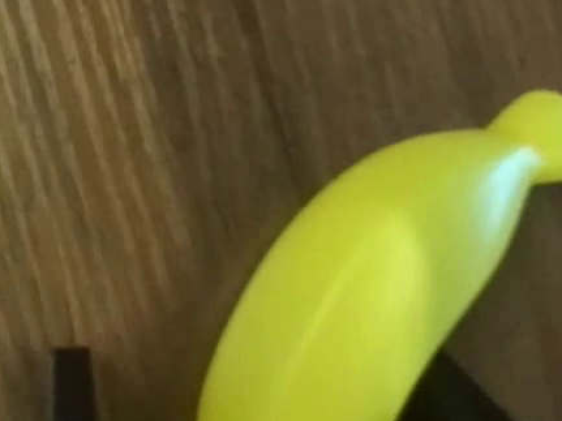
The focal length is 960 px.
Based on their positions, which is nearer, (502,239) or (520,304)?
(502,239)

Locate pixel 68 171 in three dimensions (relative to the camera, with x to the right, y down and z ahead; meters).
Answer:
(-0.039, -0.008, 0.176)

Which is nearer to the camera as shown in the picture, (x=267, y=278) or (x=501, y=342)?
(x=267, y=278)

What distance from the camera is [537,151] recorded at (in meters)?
0.177

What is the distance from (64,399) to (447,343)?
2.97 inches

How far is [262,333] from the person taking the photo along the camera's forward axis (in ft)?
0.518

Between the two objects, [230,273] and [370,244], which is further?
[230,273]

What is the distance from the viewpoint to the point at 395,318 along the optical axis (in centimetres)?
15.5

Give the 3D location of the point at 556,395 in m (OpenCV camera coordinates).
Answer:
(0.050, 0.035, 0.190)

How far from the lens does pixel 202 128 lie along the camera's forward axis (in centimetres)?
18.1

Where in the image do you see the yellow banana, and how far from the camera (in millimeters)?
(337, 342), 153 millimeters

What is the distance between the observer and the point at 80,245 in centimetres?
17.6

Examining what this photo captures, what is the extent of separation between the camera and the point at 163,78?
0.180 meters

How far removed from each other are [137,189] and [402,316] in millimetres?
55

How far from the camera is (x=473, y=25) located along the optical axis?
0.189 metres

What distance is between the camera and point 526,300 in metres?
0.190
